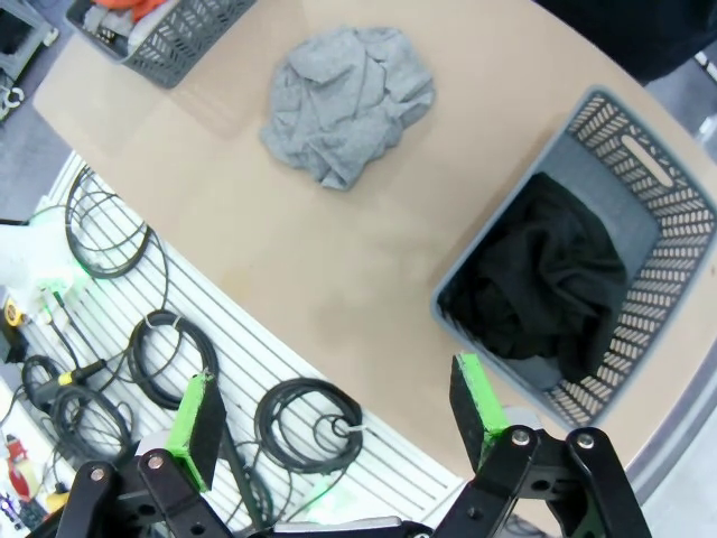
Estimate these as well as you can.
For this image, determine the depth of the spot at pixel (173, 215). Answer in metres. No need to be exact.
About 0.52 metres.
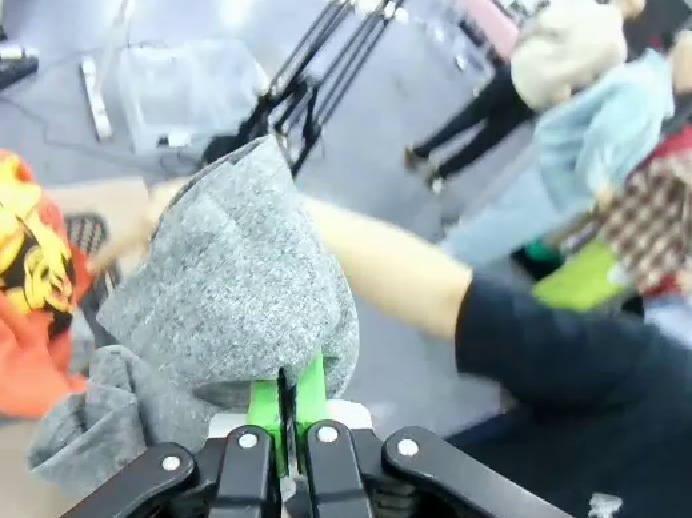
For this image, determine the depth of the spot at pixel (387, 374). Answer in metres. No need to be exact.
About 2.03 metres.
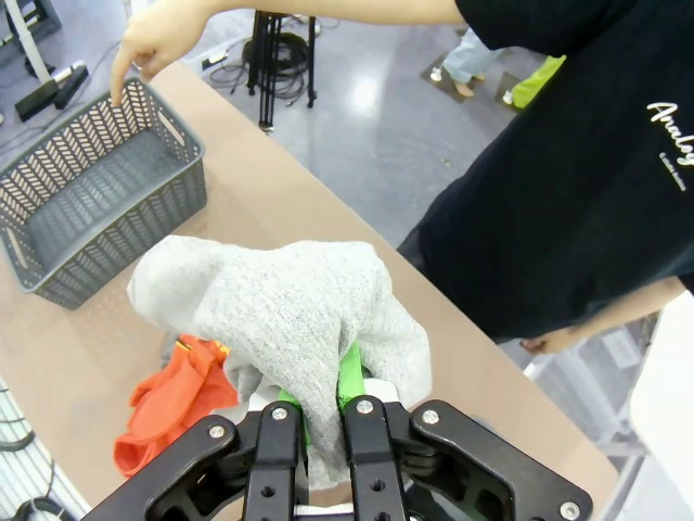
For this image, determine the depth of the spot at pixel (248, 295). Answer in metres. No need to be exact.
About 0.12 metres.
